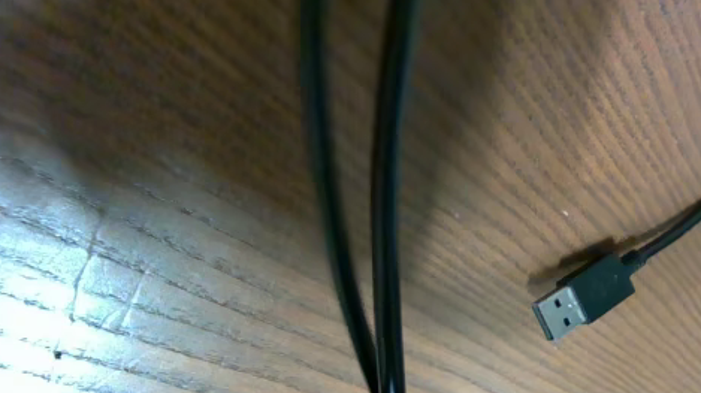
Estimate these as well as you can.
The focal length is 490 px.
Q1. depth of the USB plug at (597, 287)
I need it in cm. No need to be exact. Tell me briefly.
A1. The camera is 15 cm from the USB plug at (597, 287).

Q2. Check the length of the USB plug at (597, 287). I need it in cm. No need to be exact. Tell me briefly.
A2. I make the USB plug at (597, 287) about 4 cm.

